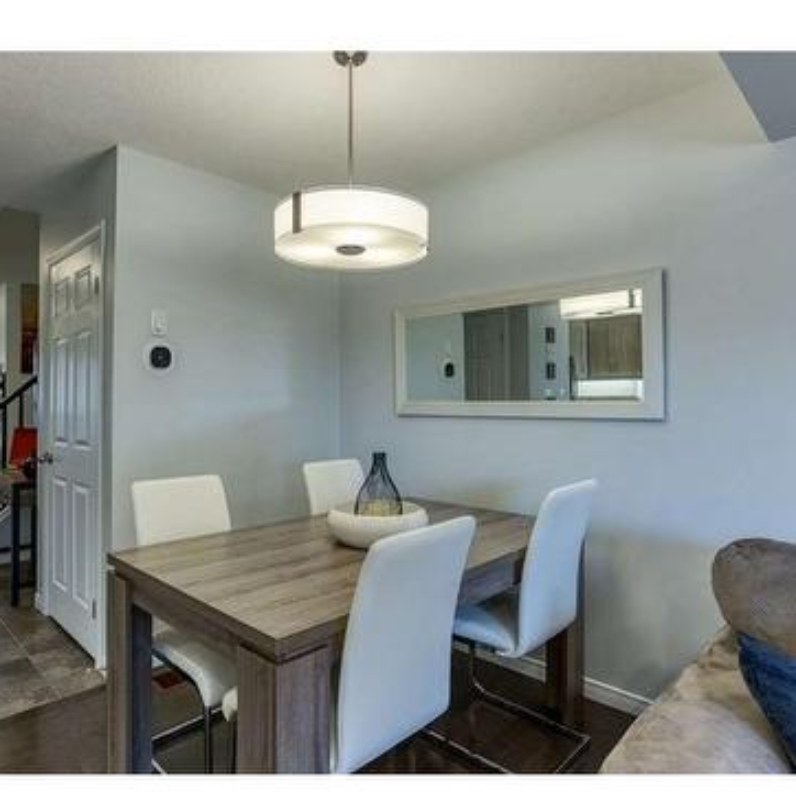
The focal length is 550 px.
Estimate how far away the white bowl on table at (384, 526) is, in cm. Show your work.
Endpoints: (328, 528), (429, 523)
Actual size ≈ 33.4 cm
Size in pixels = √((429 − 328)² + (528 − 523)²) = 101 px
Distance = focal length × actual size / size in pixels = 550 × 33.4 / 101 = 181.9 cm
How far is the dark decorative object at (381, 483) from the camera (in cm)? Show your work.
Endpoints: (378, 450), (378, 516)
Actual size ≈ 23.1 cm
Size in pixels = 516 − 450 = 66 px
Distance = focal length × actual size / size in pixels = 550 × 23.1 / 66 = 192.5 cm
